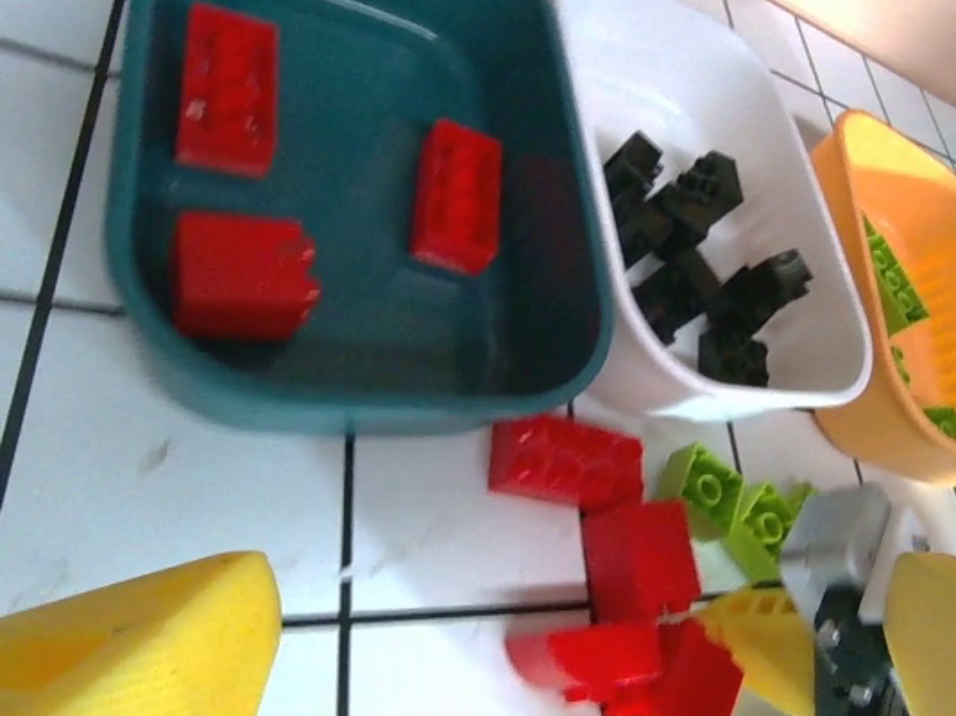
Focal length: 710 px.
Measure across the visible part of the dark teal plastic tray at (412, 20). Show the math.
True size ≈ 16.8 cm
Edge pixels: (113, 163), (584, 163)
Size in pixels = 584 − 113 = 471 px
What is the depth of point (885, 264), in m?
0.457
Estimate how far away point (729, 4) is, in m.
0.589
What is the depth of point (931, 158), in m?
0.508
